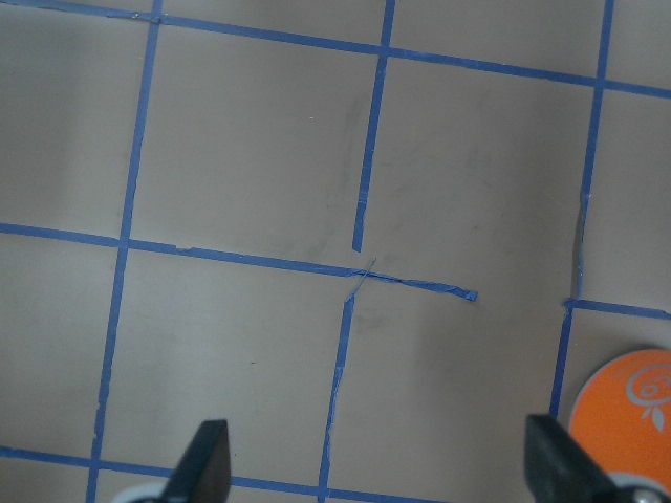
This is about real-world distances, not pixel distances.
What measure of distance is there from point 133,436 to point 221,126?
1.119 feet

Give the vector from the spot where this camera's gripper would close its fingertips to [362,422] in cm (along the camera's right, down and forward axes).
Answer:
(1.5, 12.4, 36.0)

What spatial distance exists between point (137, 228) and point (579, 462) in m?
0.482

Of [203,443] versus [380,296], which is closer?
[203,443]

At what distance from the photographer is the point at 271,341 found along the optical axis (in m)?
0.516

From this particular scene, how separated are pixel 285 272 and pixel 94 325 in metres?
0.208

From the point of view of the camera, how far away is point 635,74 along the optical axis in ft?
1.705

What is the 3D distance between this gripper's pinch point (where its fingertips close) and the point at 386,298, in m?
0.361

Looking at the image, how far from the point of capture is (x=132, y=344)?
1.682 ft

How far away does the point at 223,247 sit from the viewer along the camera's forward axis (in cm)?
51.3

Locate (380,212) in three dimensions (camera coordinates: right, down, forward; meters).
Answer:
(0.046, -0.044, 0.517)

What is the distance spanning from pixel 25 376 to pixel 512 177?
55.6 cm

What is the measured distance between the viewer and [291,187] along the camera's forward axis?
514mm

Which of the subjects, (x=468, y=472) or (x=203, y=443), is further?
(x=468, y=472)

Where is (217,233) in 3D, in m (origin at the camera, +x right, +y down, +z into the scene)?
(-0.126, -0.021, 0.513)

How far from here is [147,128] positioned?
0.509 meters

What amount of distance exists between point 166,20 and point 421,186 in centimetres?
31.9

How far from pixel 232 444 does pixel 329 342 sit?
0.151m

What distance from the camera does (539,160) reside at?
519 millimetres

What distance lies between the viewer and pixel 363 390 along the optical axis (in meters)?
0.520

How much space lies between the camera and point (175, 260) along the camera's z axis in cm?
51.2

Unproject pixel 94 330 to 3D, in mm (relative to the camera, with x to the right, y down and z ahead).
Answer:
(-255, 81, 511)

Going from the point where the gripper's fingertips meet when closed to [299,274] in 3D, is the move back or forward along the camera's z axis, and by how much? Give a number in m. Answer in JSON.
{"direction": "forward", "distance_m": 0.355}

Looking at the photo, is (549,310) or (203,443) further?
(549,310)

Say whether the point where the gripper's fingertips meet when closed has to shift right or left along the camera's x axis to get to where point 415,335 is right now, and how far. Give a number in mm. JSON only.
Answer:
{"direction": "right", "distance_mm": 72}
